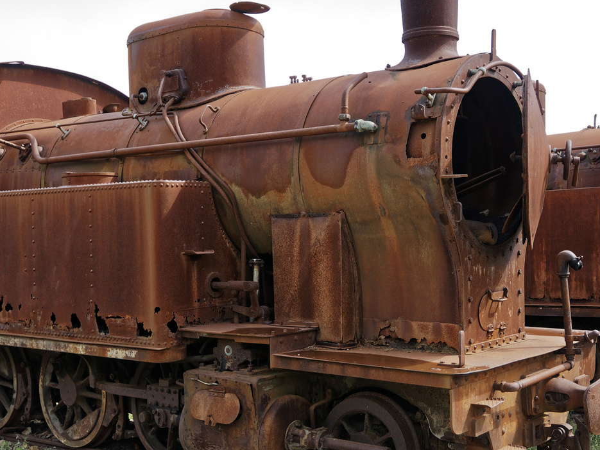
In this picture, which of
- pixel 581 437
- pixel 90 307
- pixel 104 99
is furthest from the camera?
pixel 104 99

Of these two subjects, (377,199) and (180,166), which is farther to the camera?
(180,166)

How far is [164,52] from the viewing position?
265 inches

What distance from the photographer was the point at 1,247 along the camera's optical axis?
6644 millimetres

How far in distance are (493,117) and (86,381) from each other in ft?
13.2

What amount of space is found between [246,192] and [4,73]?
13.0 ft

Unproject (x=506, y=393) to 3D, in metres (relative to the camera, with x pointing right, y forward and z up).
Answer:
(1.24, 4.43, -1.01)

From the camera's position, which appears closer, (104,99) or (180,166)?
(180,166)

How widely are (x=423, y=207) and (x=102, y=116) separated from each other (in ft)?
12.4

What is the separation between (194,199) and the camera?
18.7 ft

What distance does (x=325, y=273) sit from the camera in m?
5.15

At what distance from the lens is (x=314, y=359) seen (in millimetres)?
4765

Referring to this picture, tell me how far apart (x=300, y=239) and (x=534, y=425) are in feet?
6.53

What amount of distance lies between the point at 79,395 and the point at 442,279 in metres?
3.57

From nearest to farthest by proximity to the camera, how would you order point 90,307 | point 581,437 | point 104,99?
point 581,437, point 90,307, point 104,99

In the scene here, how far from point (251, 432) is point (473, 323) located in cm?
161

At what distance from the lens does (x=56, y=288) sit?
6.21 m

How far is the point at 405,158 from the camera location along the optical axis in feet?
15.1

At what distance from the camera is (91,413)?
6.55 meters

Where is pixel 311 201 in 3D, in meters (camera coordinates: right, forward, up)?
(0.08, 5.19, 0.16)

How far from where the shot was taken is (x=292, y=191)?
5.29 metres

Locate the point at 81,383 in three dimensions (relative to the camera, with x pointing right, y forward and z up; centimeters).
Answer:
(-185, 662, -136)
